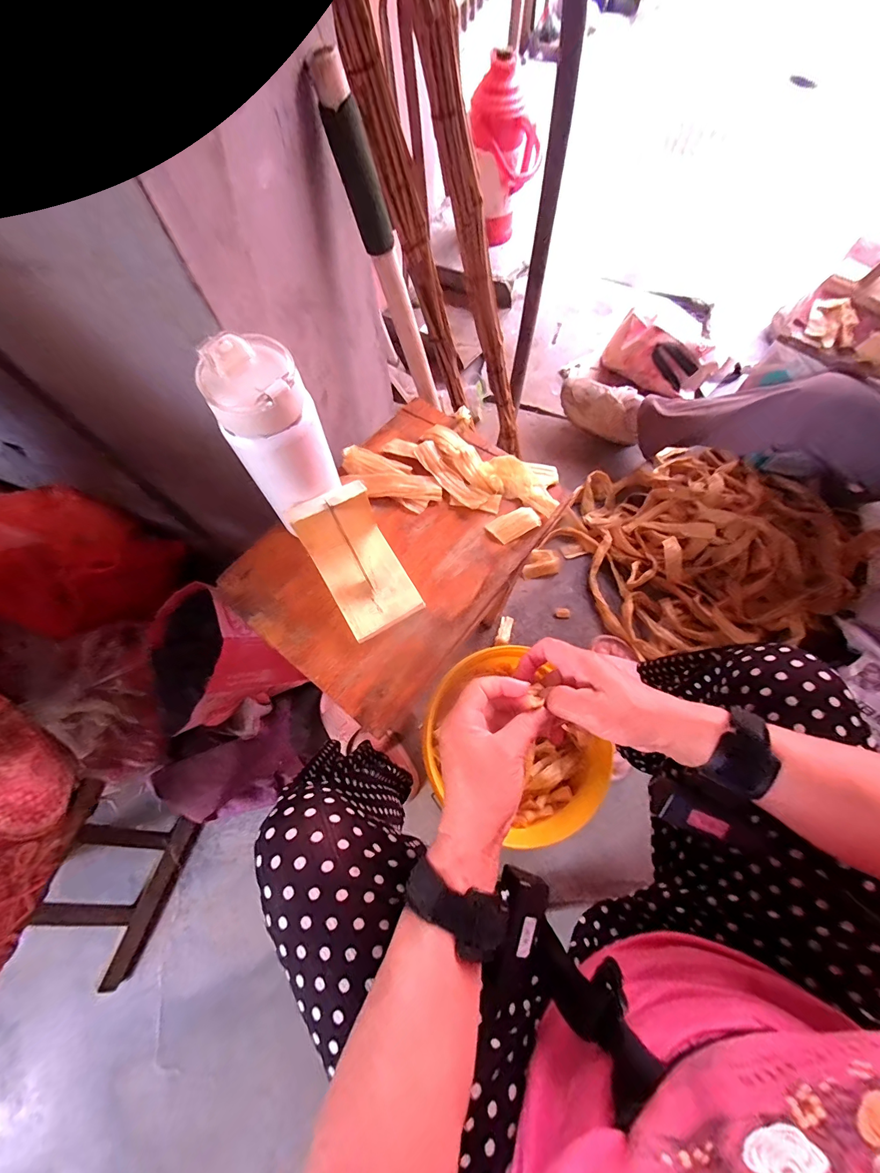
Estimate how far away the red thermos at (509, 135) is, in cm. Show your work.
Edges: (484, 75), (509, 240)
True span across the view ≈ 46.9 cm
Span in pixels = sqrt((509 - 484)^2 + (240 - 75)^2) = 167 px
Focal length ≈ 410 px
Depth = focal length * true span / span in pixels = 410 * 46.9 / 167 = 115.1 cm
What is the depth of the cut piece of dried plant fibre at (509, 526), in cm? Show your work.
Edges: (491, 537), (534, 511)
True span across the view ≈ 5.7 cm
Span in pixels = sqrt((534 - 491)^2 + (537 - 511)^2) = 50 px
Depth = focal length * true span / span in pixels = 410 * 5.7 / 50 = 46.7 cm
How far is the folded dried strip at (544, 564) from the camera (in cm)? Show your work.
Edges: (523, 565), (561, 565)
True span across the view ≈ 8.1 cm
Span in pixels = 561 - 523 = 38 px
Depth = focal length * true span / span in pixels = 410 * 8.1 / 38 = 87.4 cm
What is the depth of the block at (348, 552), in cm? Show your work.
Edges: (321, 496), (390, 627)
True span across the view ≈ 14.2 cm
Span in pixels = sqrt((390 - 321)^2 + (627 - 496)^2) = 148 px
Depth = focal length * true span / span in pixels = 410 * 14.2 / 148 = 39.3 cm
